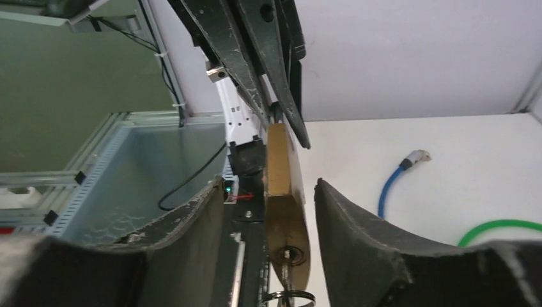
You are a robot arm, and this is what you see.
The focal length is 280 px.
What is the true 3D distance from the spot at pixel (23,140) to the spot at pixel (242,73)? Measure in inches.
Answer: 81.5 inches
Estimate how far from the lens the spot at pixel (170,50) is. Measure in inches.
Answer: 29.0 inches
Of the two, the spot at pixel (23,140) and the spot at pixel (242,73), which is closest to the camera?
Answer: the spot at pixel (242,73)
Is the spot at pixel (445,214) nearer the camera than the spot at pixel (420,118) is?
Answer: yes
